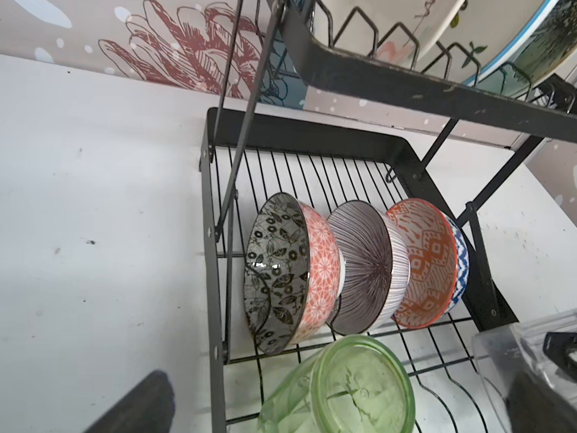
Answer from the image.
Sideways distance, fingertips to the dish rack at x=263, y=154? 3.6 inches left
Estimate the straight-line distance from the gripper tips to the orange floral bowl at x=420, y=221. 10.3 inches
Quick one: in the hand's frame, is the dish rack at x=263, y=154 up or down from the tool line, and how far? 3.1 inches down
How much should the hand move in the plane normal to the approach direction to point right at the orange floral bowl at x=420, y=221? 3.3 inches right; 3.7 inches down
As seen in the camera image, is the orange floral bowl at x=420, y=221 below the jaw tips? no
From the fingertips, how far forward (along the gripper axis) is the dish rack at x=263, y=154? 14.1 inches
